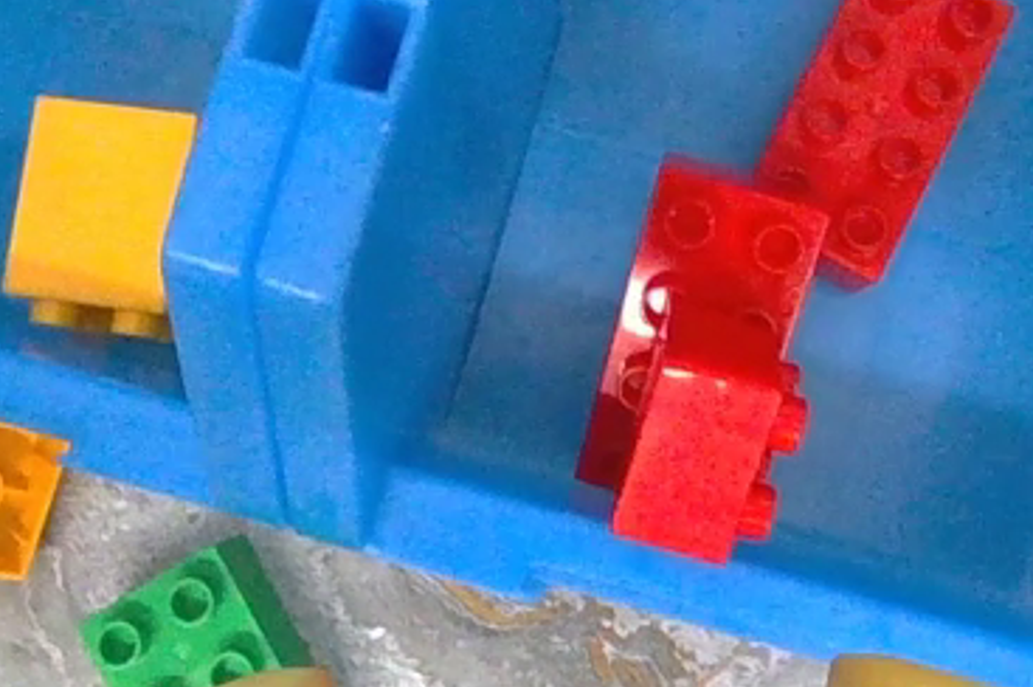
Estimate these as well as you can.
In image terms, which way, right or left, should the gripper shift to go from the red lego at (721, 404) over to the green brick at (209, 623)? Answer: left
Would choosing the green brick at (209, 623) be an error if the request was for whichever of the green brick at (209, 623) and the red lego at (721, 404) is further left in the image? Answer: no
